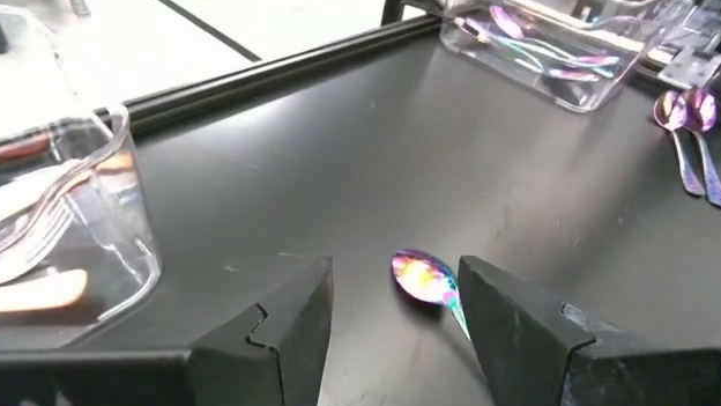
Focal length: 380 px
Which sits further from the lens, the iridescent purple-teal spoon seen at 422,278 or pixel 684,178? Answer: pixel 684,178
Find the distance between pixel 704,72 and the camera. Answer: approximately 50.1 centimetres
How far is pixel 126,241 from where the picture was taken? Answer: approximately 23.1 centimetres
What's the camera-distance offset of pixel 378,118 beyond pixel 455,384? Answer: approximately 17.3 centimetres
